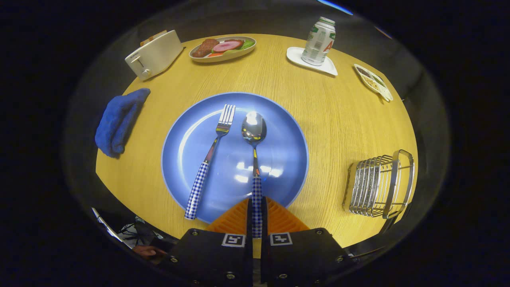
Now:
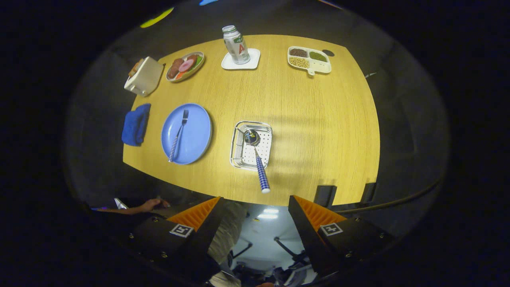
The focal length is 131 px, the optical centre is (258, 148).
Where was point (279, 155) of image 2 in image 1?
[376, 196]
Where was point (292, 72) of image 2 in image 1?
[368, 92]
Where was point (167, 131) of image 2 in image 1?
[177, 141]
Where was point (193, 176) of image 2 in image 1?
hidden
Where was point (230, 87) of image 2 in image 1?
[311, 89]
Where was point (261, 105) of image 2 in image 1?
[358, 126]
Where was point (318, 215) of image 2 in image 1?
on the gripper
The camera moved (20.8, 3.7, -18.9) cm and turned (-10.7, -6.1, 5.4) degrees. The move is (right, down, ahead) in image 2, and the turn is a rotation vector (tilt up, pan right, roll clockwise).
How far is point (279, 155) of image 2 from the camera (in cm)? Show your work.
Same point in image 1: (376, 196)
Lens distortion: too large to triangulate
Estimated depth ≈ 33.8 cm
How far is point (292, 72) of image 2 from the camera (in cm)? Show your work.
Same point in image 1: (368, 92)
Lens distortion: too large to triangulate
Estimated depth ≈ 35.4 cm
